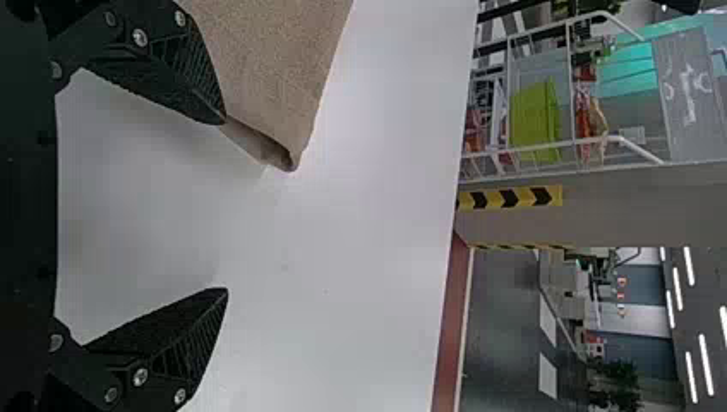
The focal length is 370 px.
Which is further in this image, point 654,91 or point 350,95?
point 654,91

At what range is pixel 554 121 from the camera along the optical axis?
66.30 inches

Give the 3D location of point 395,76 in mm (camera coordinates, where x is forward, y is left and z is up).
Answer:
(473, -33, 163)

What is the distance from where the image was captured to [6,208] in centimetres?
9.1

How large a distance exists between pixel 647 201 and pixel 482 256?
173.3cm

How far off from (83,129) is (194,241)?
0.274 feet

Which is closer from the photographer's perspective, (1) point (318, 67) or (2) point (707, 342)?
(1) point (318, 67)

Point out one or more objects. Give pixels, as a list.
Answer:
- dark mount (30, 215)

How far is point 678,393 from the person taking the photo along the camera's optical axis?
33.321 ft

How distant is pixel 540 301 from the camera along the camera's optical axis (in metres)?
6.331

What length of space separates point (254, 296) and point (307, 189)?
0.330 feet

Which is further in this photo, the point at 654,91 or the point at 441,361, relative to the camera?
the point at 441,361

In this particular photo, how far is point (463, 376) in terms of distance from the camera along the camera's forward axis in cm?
299.7

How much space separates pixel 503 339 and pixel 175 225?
4409 millimetres

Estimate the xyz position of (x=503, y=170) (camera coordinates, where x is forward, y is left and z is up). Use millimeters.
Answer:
(2270, -818, 206)

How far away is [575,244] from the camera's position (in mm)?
2677

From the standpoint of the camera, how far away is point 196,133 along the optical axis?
0.782ft

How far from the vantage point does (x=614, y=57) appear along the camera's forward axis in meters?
2.054
